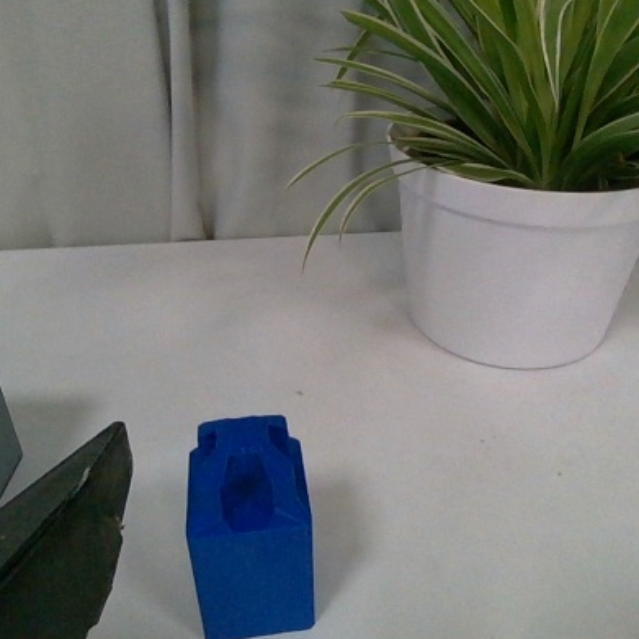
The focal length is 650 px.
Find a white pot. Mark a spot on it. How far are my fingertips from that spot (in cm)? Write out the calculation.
Where the fingertips would meet: at (387, 438), depth ≈ 10.0 cm
White pot: at (518, 272), depth ≈ 36.2 cm
Ahead = object depth - fingertip depth = 36.2 - 10.0 = 26.2 cm
Right of the fingertips ≈ 9.4 cm
Down from the fingertips ≈ -3.4 cm
Distance = sqrt(ahead^2 + right^2 + down^2) = sqrt(26.2^2 + 9.4^2 + (-3.4)^2) = 28.0 cm
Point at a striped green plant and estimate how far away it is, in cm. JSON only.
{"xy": [587, 35], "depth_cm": 31.0}
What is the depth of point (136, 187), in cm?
52.5
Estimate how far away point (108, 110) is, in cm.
48.1
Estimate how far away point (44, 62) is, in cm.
46.0
